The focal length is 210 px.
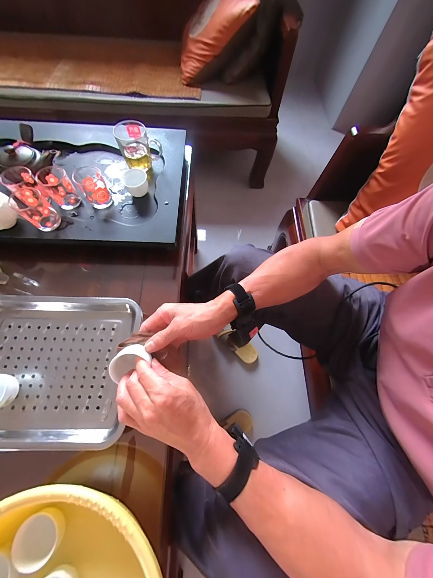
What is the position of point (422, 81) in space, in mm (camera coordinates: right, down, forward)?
(428, -431, 436)

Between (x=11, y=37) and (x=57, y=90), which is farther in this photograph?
(x=11, y=37)

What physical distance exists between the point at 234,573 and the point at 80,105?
4.680 ft

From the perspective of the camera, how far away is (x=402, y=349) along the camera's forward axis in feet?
0.92

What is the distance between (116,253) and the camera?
48.7 cm

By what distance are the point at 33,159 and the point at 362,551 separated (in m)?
0.85

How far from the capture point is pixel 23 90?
0.86 m

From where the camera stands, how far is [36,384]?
1.162 ft

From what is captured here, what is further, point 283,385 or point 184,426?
point 283,385

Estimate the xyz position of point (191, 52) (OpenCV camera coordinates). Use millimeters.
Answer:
(-107, -1000, 885)

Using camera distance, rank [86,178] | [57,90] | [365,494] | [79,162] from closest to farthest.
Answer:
[365,494] → [86,178] → [79,162] → [57,90]

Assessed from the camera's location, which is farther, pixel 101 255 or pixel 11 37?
pixel 11 37

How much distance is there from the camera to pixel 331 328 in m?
0.45

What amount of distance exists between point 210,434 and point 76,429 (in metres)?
0.23

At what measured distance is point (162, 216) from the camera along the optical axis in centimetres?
46.9

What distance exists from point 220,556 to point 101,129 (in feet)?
2.89

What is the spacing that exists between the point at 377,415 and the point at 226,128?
1144 millimetres

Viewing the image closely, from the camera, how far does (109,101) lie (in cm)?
88.3

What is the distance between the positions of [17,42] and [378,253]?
1854 mm

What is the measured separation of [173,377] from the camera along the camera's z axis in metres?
0.30

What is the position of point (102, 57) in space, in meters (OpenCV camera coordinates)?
(-0.529, -1.075, 0.974)

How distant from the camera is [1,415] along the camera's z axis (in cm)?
33.1

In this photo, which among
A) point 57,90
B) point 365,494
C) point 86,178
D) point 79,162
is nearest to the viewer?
point 365,494
